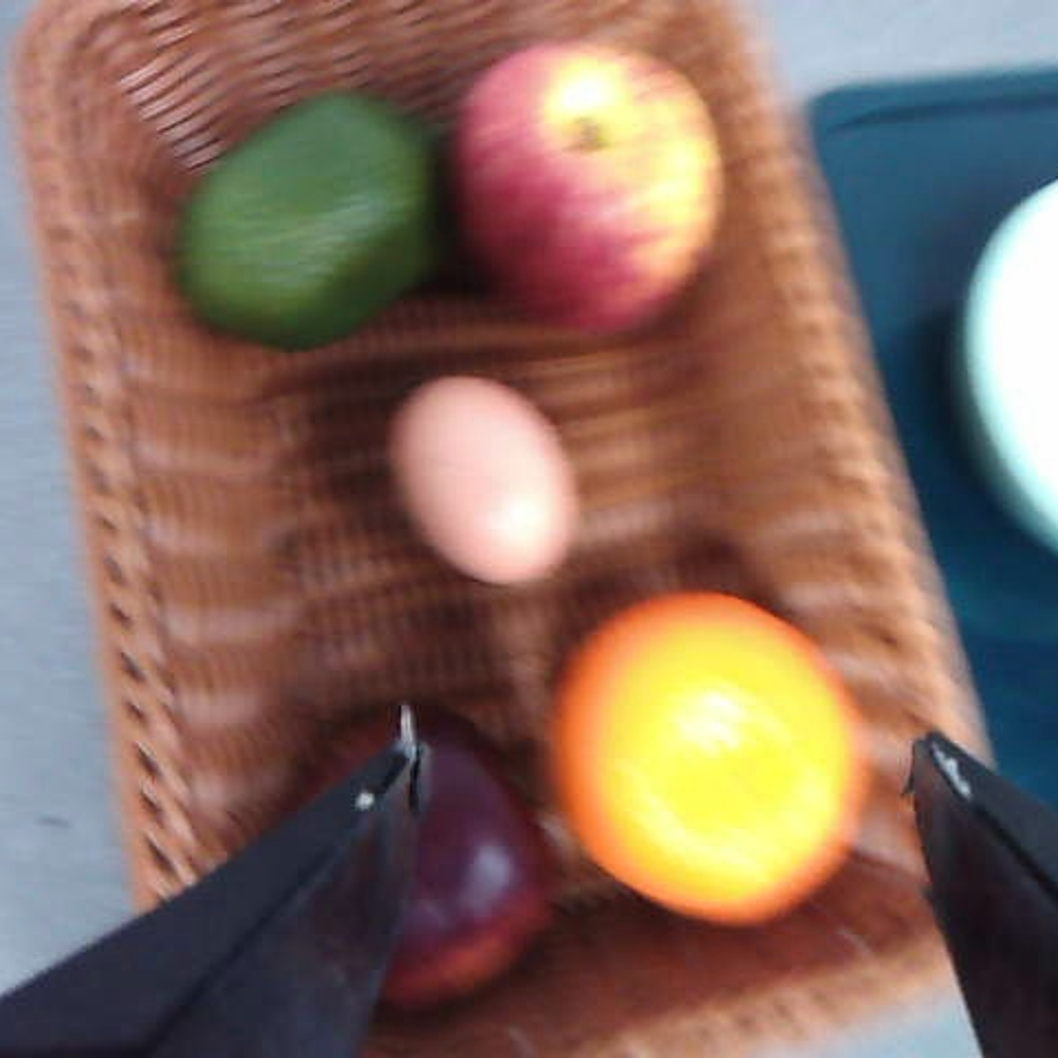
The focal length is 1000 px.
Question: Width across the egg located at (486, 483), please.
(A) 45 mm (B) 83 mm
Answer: (A)

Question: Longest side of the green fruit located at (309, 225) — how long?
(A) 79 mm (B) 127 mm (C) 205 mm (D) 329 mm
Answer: (A)

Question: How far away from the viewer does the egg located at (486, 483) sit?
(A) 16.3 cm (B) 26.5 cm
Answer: (B)

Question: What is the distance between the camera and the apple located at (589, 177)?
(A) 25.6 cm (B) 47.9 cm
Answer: (A)

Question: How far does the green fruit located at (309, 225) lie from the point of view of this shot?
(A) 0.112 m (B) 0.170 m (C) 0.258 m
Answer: (C)

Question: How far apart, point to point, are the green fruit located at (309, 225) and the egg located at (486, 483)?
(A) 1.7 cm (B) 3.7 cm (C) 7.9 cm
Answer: (C)

